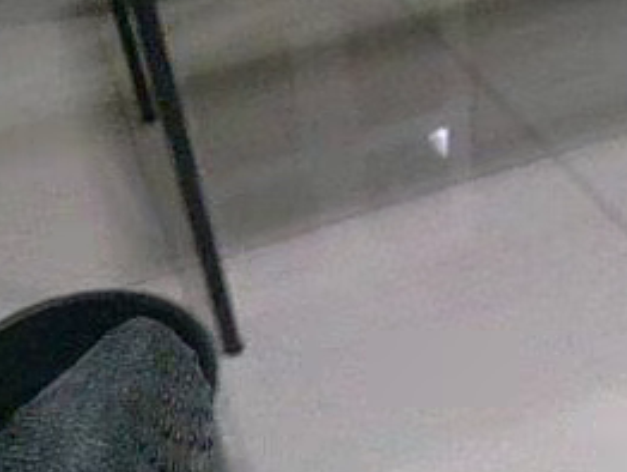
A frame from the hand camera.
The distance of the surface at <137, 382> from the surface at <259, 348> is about 1.07 m.
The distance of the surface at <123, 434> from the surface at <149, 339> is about 0.02 m.
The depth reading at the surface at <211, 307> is 1.11 m.
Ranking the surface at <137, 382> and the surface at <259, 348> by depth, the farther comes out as the surface at <259, 348>.
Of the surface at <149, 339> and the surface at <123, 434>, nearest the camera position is the surface at <123, 434>.
